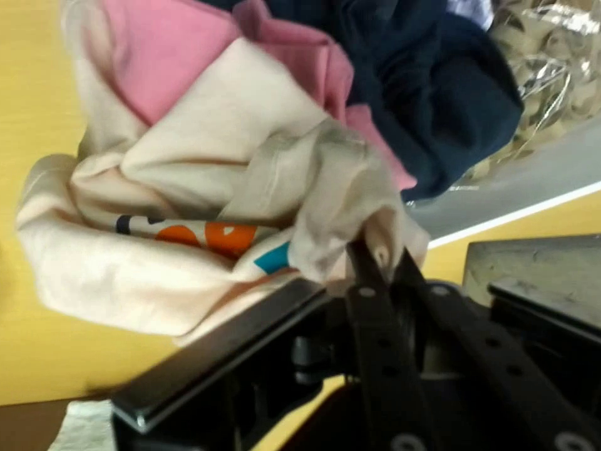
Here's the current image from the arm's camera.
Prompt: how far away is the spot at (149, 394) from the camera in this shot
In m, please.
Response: Depth: 0.084 meters.

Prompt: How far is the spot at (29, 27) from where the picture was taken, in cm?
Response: About 44.9 centimeters from the camera.

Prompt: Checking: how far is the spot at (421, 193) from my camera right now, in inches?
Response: I'd estimate 12.9 inches.

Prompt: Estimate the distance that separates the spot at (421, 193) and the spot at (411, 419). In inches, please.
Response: 10.5 inches

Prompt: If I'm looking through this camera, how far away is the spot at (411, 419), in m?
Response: Roughly 0.074 meters.

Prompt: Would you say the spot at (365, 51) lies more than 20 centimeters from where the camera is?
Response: yes

